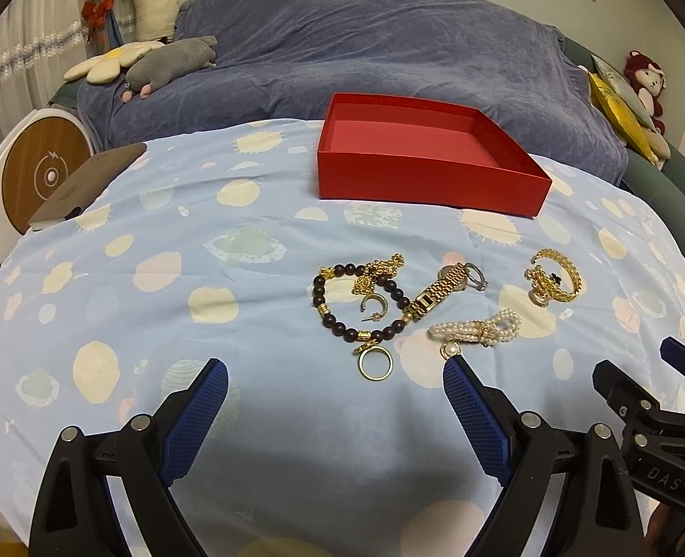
Judging by eye, the spot at pixel column 463, row 381 is 0.095 meters from the camera.
The spot at pixel column 398, row 458 sits 0.125 meters from the camera.
Ranking the spot at pixel column 383, row 144 and the spot at pixel column 386, row 287 by depth, the farther comes out as the spot at pixel column 383, row 144.
From the lens, the spot at pixel column 145, row 286 is about 0.191 meters away.
The spot at pixel column 363, row 109 is at a depth of 0.401 meters.
From the viewpoint of this photo, the spot at pixel column 422, row 382 is 0.154 meters away.
Going straight from the spot at pixel column 145, row 286 to the spot at pixel column 463, row 381 covers 0.225 meters.
